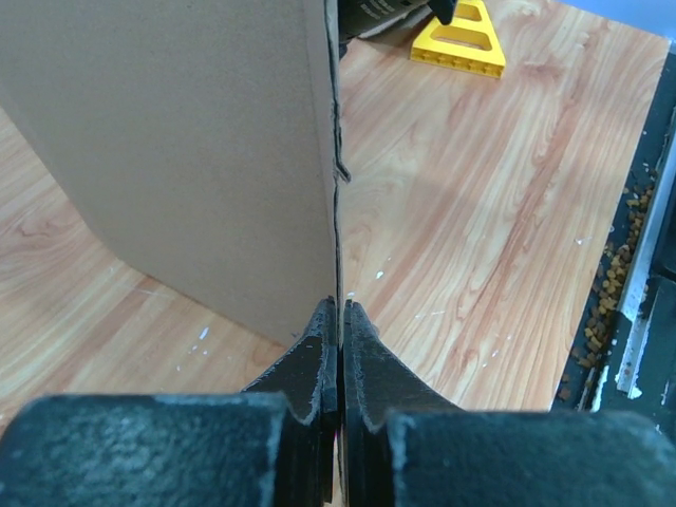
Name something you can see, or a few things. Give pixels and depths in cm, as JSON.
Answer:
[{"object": "yellow triangle", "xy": [462, 43], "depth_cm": 49.6}]

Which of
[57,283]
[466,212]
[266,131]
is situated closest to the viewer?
[266,131]

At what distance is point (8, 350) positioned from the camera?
28.0 cm

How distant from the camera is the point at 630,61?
0.500 metres

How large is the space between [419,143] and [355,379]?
1.148 feet

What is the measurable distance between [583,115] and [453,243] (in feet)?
0.729

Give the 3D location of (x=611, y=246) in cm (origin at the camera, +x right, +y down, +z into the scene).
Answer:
(22.8, -0.6, 37.5)

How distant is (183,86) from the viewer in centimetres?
15.2

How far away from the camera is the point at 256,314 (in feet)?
0.880

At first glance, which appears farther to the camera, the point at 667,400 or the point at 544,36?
the point at 544,36

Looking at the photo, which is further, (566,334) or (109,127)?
(566,334)

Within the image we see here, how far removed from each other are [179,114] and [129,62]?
0.074 ft

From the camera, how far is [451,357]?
295mm

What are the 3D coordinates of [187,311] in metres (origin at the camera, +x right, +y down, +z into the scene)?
(-0.099, 0.038, 0.302)

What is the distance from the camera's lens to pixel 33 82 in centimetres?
19.8

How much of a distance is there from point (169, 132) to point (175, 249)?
9.8 cm

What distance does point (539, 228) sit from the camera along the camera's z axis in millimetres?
359

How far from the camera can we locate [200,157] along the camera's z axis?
0.578ft
